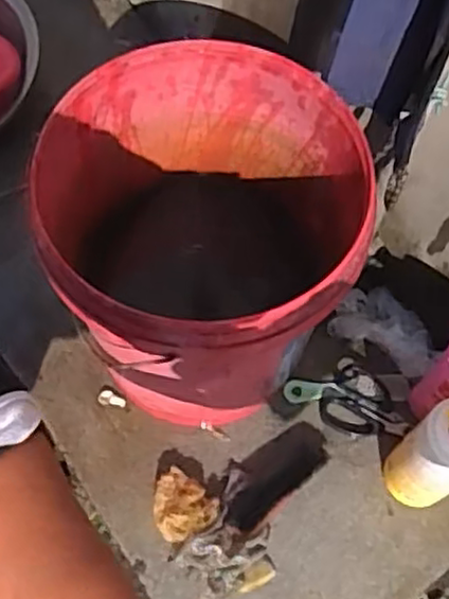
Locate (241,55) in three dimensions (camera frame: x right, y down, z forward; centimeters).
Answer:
(1.8, -24.8, 74.5)

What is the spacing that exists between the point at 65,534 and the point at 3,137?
920 mm

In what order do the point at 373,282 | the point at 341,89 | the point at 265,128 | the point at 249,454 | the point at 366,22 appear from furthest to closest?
the point at 373,282 > the point at 249,454 > the point at 265,128 > the point at 341,89 > the point at 366,22

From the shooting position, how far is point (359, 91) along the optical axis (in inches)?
28.74

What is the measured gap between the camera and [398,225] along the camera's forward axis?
3.144 feet

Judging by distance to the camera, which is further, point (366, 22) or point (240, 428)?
point (240, 428)

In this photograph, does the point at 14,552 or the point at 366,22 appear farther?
the point at 366,22

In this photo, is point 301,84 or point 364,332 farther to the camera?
point 364,332

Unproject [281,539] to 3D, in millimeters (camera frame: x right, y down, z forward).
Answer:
(68, 288, 903)

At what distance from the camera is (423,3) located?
619 mm

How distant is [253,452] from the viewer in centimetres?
94.4

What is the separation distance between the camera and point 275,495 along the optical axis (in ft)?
2.946

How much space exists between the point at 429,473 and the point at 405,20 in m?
0.452

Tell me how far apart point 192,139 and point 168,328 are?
329mm

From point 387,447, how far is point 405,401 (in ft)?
0.212

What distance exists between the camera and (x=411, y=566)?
0.890 metres

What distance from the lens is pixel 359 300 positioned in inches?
40.73

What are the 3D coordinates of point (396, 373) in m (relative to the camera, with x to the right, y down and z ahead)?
(0.226, 0.097, 0.984)

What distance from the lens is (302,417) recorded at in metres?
0.967

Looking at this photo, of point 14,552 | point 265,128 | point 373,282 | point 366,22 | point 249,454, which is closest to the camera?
point 14,552

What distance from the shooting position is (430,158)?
817 mm

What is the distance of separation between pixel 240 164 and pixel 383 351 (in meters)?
0.323

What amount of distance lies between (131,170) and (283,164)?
17.8 centimetres
